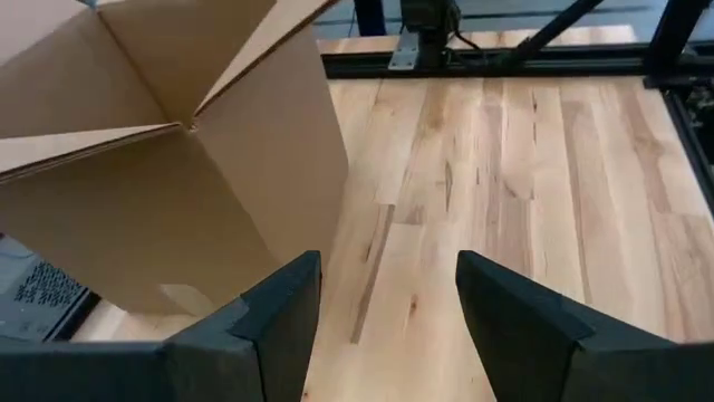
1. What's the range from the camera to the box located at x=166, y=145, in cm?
The box located at x=166, y=145 sits about 22 cm away.
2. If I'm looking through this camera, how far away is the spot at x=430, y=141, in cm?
Depth: 59 cm.
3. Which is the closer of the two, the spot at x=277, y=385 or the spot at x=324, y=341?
It looks like the spot at x=277, y=385 is nearer.
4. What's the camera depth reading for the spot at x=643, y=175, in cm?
Maybe 48 cm.
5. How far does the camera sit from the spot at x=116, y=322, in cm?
Its depth is about 46 cm.
